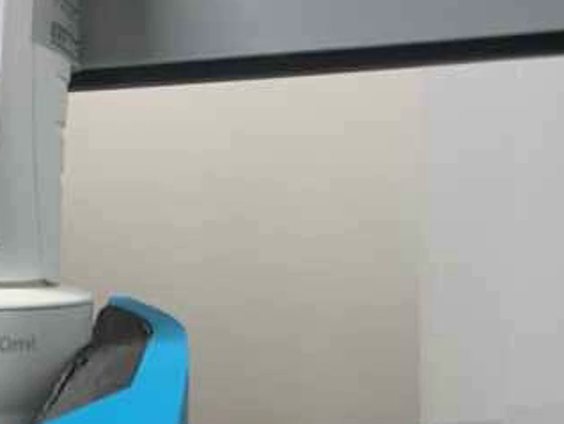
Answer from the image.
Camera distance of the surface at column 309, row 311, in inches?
30.3
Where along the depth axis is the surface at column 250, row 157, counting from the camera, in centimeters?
76.4
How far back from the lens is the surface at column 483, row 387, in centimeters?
36.0
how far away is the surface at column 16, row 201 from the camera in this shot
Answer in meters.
0.114
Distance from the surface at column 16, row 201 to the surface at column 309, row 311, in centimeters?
66.7
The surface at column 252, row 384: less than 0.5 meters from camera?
no
